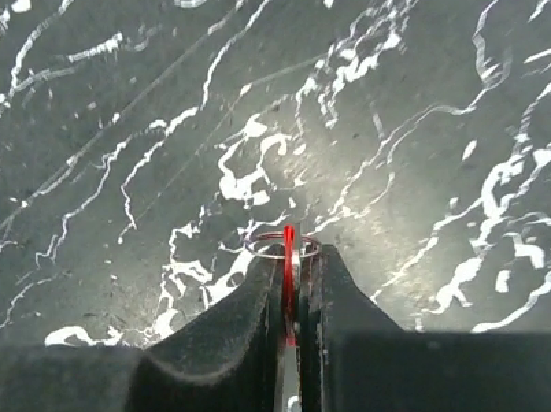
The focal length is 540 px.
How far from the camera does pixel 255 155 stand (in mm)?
264

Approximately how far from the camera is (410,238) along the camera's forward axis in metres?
0.264

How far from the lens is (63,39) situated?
0.264 metres

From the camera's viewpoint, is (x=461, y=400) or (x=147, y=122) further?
(x=147, y=122)

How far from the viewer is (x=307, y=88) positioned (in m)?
0.264

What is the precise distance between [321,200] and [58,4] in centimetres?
15.7

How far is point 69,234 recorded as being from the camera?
0.265 meters

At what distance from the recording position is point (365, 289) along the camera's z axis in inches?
10.44

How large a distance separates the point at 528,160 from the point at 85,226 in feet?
0.725

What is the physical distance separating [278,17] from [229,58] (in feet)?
0.104

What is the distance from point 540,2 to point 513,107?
0.057m

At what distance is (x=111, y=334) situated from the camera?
26.6 cm

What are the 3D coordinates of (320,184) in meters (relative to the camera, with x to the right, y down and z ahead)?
(0.022, -0.011, 0.264)

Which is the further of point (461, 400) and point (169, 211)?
point (169, 211)

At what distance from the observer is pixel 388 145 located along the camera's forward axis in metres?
0.264

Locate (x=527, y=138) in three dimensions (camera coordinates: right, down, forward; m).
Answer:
(0.128, -0.034, 0.263)

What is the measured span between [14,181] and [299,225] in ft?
0.446

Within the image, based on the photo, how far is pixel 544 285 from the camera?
264 millimetres

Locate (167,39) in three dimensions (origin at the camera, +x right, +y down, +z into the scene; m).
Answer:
(-0.051, -0.081, 0.264)

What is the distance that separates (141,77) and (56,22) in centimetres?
4.7

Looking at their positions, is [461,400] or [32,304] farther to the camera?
[32,304]
